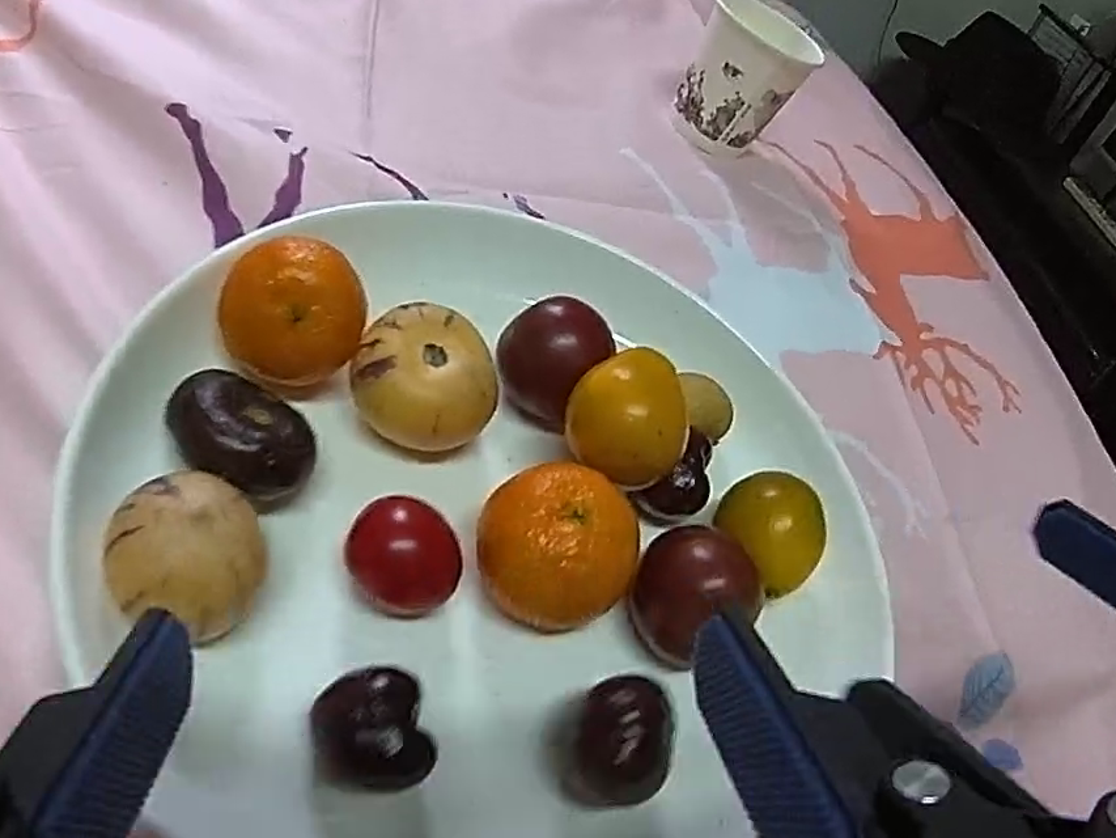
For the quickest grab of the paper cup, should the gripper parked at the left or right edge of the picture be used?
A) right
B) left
A

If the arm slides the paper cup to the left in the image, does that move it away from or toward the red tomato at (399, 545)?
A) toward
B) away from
A

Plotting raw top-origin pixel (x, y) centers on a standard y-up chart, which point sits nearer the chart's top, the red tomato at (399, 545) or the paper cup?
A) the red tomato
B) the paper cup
A

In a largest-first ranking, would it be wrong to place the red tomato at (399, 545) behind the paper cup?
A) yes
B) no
B

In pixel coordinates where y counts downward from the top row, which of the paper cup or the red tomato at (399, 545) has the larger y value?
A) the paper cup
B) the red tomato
B

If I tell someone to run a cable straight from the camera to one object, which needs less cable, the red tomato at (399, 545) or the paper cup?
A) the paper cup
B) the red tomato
B

